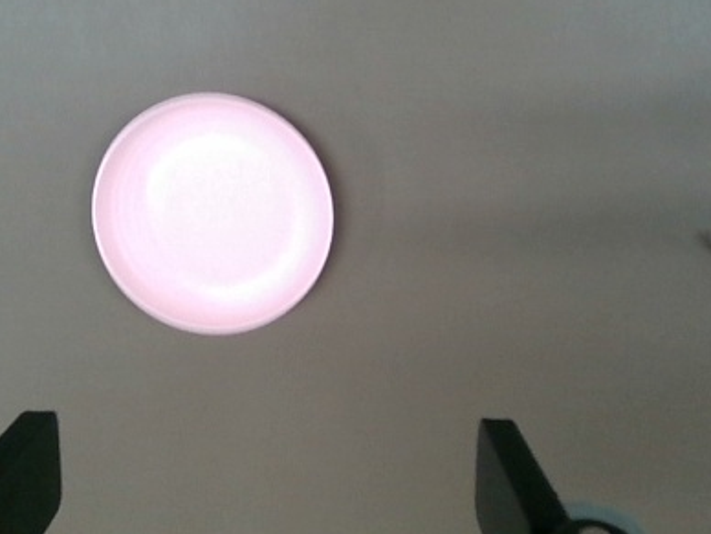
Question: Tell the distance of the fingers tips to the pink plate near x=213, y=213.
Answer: 0.443m

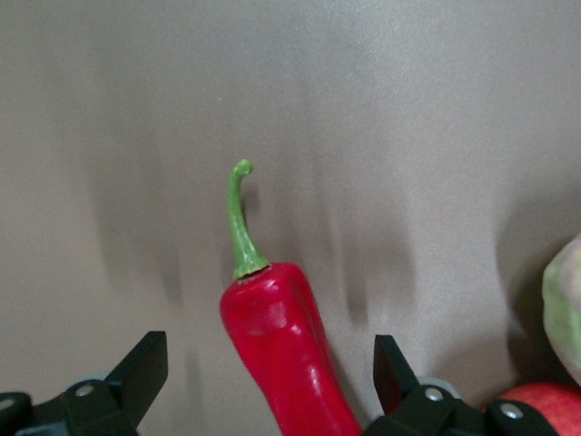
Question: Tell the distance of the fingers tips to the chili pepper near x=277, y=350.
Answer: 0.029m

